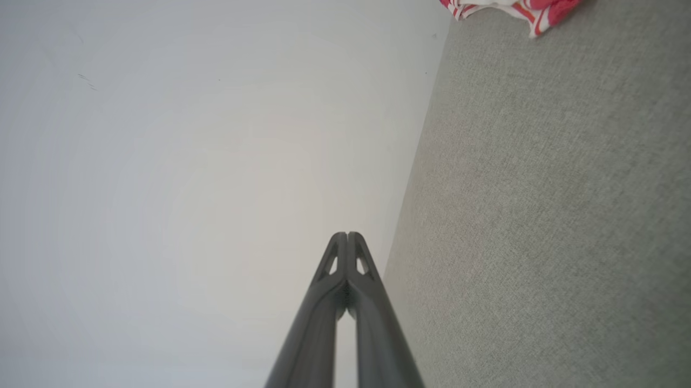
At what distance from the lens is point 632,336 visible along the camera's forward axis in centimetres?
10.6

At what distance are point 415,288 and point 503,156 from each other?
8.02 inches

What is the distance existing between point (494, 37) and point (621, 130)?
0.139m

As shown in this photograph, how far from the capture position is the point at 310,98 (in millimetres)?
531

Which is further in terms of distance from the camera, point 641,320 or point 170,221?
point 170,221

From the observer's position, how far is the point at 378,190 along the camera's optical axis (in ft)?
2.061

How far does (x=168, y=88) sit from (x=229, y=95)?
0.349ft

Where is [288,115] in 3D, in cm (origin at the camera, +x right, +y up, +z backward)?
(-11.4, 15.6, -53.6)

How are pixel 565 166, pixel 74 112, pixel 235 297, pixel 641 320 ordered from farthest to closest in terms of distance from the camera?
pixel 235 297 > pixel 74 112 > pixel 565 166 > pixel 641 320

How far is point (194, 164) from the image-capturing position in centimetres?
54.5

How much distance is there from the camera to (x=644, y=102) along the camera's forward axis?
0.105 metres

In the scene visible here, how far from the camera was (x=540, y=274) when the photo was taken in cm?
15.3

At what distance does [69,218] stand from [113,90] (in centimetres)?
30.6

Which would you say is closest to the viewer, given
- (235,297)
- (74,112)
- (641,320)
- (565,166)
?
(641,320)

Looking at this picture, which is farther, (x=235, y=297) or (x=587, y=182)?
(x=235, y=297)

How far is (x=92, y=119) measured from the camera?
0.479 metres

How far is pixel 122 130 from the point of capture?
497 millimetres

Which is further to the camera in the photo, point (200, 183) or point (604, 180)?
point (200, 183)

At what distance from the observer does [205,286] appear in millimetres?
677

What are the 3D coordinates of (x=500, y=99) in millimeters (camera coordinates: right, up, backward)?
(116, 70, -198)

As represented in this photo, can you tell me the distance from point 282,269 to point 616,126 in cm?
66.1

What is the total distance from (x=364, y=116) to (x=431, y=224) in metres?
0.331

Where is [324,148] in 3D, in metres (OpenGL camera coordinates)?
(-0.045, 0.095, -0.575)
